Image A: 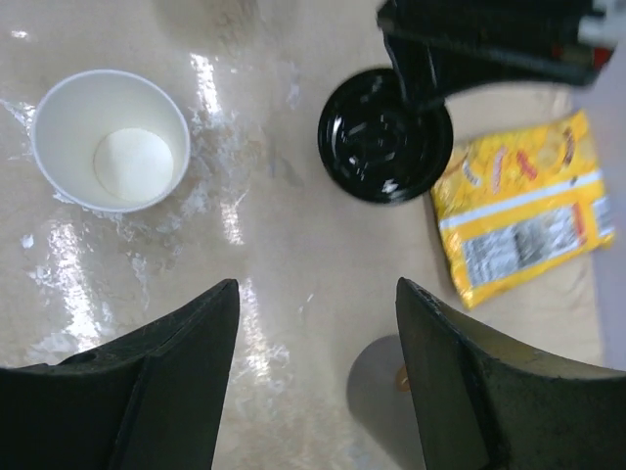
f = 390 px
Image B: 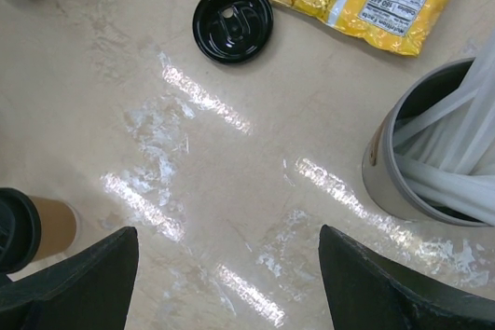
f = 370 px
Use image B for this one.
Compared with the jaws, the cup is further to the left in the image.
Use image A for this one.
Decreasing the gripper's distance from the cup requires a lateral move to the left.
